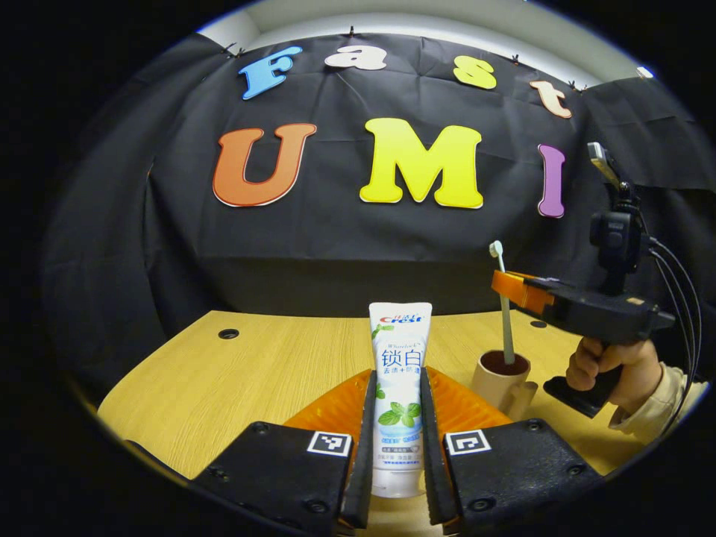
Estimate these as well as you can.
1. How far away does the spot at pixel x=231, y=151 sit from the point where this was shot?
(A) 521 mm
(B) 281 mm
A
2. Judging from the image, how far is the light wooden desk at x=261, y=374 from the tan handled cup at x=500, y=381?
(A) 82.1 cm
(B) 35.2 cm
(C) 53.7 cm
B
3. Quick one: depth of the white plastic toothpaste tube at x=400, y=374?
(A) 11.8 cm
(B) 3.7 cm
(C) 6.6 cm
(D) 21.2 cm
A
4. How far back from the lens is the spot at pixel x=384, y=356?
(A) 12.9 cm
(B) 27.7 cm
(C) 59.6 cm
A
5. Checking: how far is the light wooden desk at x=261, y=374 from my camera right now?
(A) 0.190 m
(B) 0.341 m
B
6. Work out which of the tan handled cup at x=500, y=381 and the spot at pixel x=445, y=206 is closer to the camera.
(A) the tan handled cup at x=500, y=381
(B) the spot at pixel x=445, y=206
A
